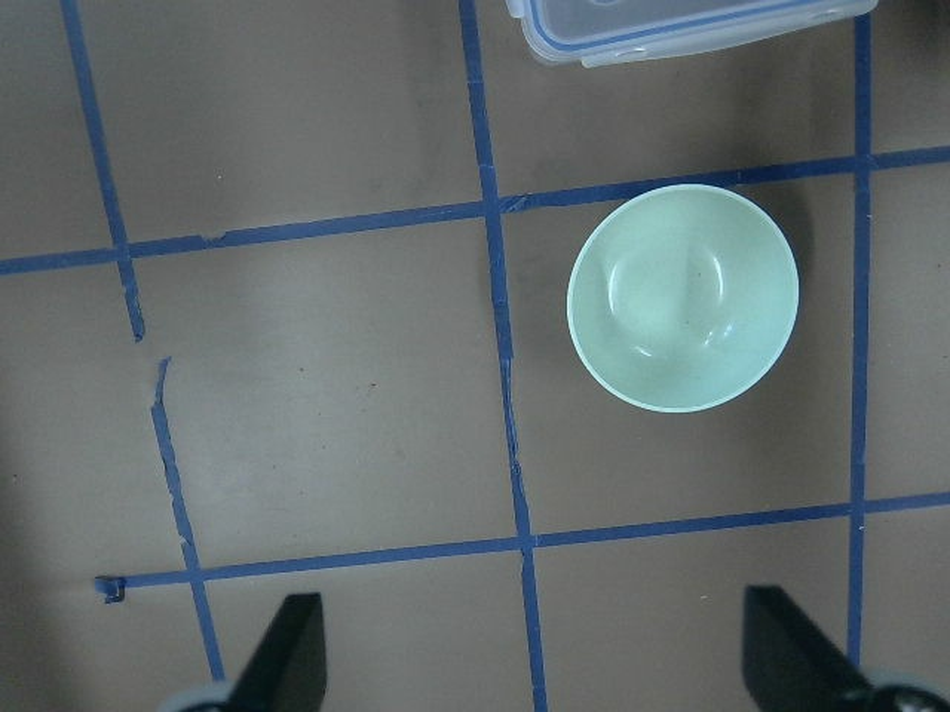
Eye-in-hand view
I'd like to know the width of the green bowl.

134 mm

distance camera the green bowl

452 mm

